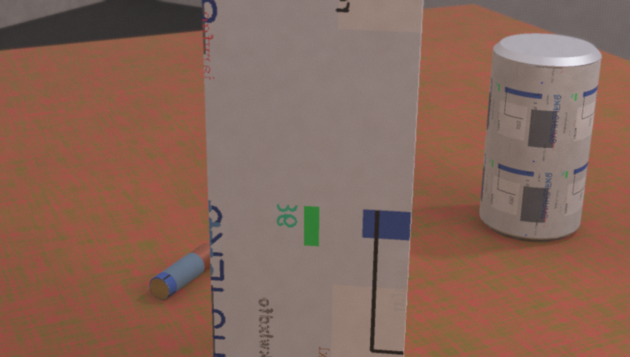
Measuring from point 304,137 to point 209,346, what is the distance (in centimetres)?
18.4

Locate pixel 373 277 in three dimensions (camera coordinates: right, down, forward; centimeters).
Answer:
(2.3, 3.9, 38.9)

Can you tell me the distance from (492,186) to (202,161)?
0.774 ft

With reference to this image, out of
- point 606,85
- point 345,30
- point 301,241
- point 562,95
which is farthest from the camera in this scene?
point 606,85

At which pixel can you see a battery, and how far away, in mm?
(180,273), 562 mm

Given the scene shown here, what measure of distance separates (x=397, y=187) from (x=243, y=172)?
2.33 inches

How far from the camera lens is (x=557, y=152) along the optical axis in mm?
604

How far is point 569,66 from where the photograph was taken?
58.4cm

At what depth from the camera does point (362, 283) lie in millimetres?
391

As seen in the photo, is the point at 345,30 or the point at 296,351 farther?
the point at 296,351

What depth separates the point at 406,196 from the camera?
0.374m

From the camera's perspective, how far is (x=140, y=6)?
171.99 inches

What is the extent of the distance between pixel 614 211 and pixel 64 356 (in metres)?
0.384

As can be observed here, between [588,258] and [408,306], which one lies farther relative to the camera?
[588,258]

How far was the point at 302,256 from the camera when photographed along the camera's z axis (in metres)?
0.389

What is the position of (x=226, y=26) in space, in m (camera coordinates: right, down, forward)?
(-0.032, -0.055, 0.357)

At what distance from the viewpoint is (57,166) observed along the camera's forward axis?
2.430 ft

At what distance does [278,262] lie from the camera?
0.391m
